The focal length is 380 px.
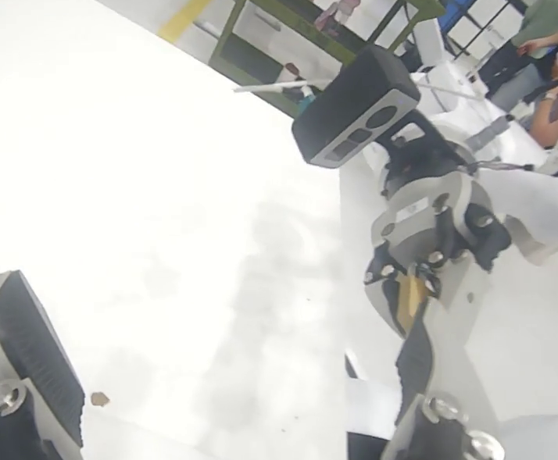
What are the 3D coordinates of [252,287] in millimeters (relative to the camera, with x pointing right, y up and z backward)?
(-29, -64, -414)

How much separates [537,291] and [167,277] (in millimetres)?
2962

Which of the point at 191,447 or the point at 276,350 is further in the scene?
the point at 276,350

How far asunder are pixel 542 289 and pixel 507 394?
4.286ft

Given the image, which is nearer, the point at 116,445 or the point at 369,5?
the point at 116,445

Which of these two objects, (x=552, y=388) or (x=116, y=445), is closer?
(x=116, y=445)

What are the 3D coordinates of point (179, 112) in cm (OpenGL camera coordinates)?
(-14.0, 16.5, -53.5)

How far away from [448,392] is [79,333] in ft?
0.92

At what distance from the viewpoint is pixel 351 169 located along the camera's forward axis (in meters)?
2.19

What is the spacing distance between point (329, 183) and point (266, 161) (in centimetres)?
12.2

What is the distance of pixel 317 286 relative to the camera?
476 millimetres

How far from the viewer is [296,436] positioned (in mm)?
329

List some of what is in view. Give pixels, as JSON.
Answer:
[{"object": "padlock", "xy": [413, 298]}]

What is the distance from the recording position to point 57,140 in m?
0.38

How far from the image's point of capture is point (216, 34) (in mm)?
2313

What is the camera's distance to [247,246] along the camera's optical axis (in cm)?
45.0

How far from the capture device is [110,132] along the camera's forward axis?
1.429 ft

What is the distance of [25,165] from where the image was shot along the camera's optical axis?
34.5 cm
